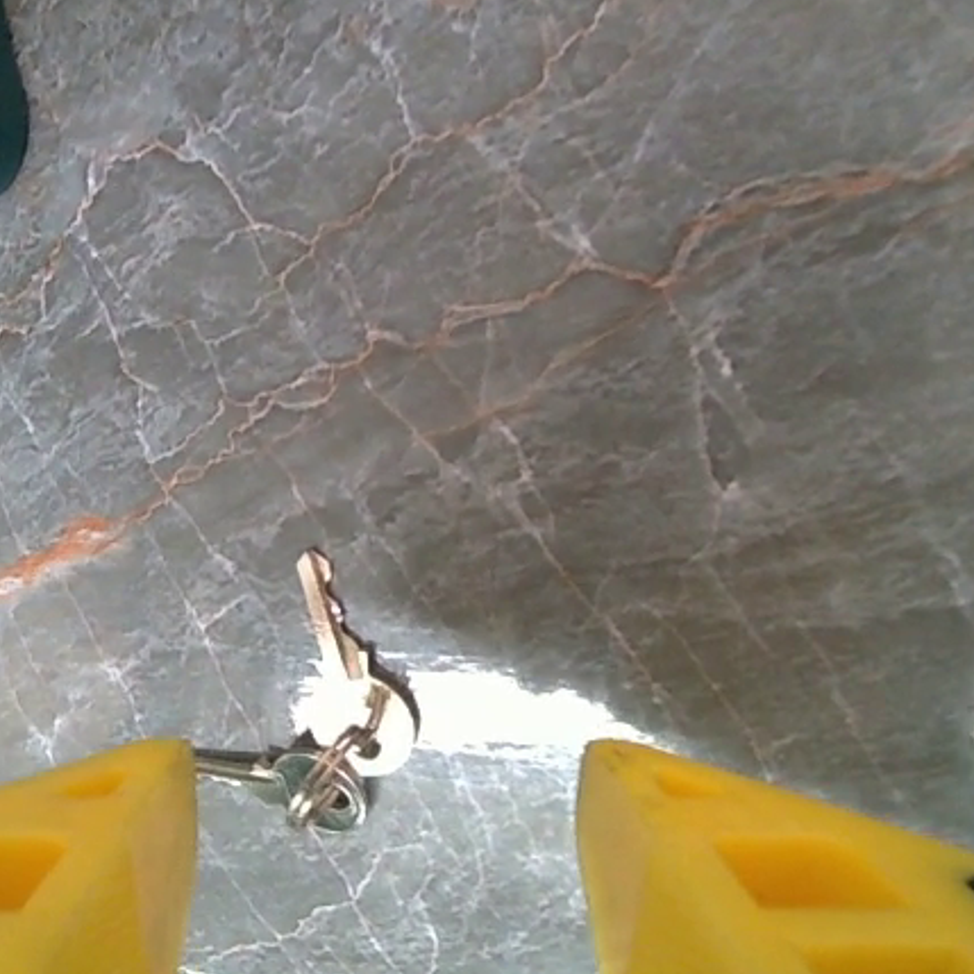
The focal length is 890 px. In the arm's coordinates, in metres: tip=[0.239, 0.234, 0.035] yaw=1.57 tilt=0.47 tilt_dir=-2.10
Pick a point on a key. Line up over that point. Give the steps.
Key: at (359, 693)
Going straight down, the gripper lands at: (454, 693)
Offset right in the picture ≈ -0.013 m
Offset up in the picture ≈ -0.003 m
Picture right, in the arm's axes = (cos(yaw), sin(yaw)) = (cos(1.57), sin(1.57)) = (0.001, 1.000)
Picture up, in the arm's axes = (-sin(yaw), cos(yaw)) = (-1.000, 0.001)
Move = offset right × picture right + offset up × picture up = -0.013 × (0.001, 1.000) + (-0.003) × (-1.000, 0.001) = (0.003, -0.013) m
Target = tip + move = (0.239, 0.234) + (0.003, -0.013) = (0.242, 0.221) m
Length of the move = √(0.003² + (-0.013)²) = 0.013 m
Lined up before moving (within 0.02 m)? 0.013 < 0.02, so yes
